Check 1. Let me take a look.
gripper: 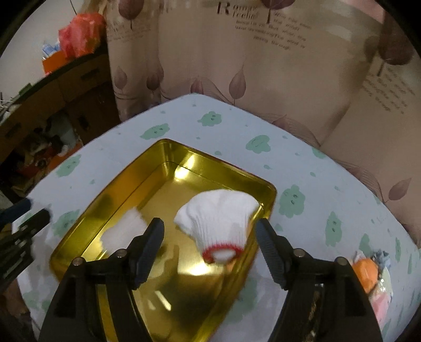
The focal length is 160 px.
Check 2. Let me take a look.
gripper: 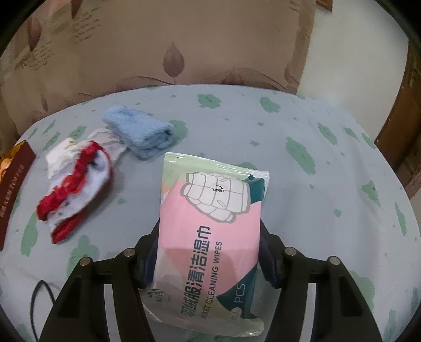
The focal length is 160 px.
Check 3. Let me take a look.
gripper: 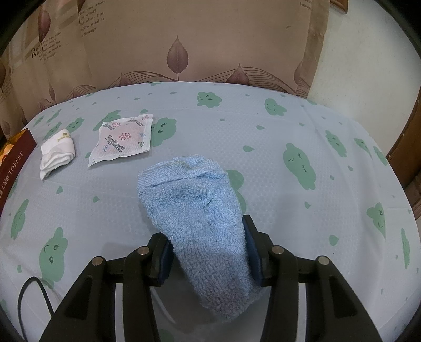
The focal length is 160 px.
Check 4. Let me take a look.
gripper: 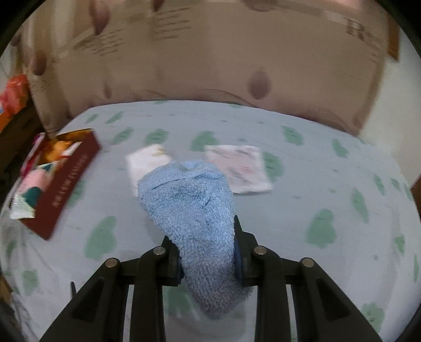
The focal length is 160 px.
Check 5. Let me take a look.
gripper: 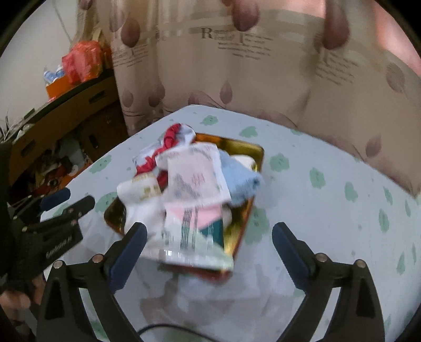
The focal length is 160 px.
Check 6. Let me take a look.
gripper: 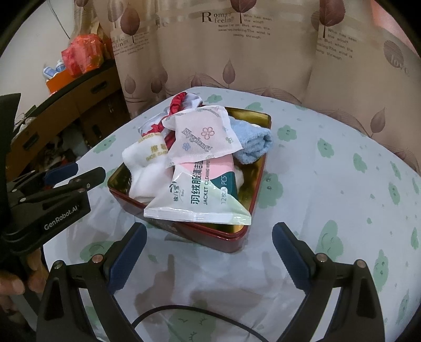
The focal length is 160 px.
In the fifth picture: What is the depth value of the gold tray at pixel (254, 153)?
28.8 centimeters
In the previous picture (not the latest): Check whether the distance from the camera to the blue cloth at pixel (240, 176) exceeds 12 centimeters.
Yes
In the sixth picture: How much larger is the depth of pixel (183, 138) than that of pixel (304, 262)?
9.3 centimeters
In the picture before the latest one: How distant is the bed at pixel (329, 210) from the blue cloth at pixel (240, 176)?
19.9 centimeters
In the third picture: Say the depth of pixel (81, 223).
11.5 centimeters
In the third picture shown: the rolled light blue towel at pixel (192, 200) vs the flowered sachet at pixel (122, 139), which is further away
The flowered sachet
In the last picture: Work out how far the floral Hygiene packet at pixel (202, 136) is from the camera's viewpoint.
16.0 centimeters
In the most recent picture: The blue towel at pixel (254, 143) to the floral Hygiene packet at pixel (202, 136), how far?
5.7 centimeters
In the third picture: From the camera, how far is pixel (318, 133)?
22.5 centimeters
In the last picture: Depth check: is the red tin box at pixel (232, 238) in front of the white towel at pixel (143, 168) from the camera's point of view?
Yes
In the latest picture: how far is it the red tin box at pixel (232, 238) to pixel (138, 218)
12.8 centimeters
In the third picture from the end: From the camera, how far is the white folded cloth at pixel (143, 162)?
21.7 centimeters
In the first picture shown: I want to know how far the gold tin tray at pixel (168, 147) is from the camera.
22.5 centimeters
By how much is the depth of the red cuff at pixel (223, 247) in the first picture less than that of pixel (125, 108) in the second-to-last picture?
44.6 centimeters
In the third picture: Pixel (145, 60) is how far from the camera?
28.9 centimeters
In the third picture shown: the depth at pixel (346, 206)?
13.7 centimeters
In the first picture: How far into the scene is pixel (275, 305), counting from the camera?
13.4 centimeters
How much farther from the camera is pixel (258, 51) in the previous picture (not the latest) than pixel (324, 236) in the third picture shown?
20.2 centimeters
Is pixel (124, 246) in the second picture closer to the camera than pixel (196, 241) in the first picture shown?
Yes
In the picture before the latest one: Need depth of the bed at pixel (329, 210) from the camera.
23.2 centimeters
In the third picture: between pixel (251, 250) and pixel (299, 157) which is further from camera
Pixel (299, 157)
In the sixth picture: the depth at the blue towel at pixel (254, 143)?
17.2 centimeters
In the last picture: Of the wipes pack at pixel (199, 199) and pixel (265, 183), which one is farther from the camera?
Pixel (265, 183)
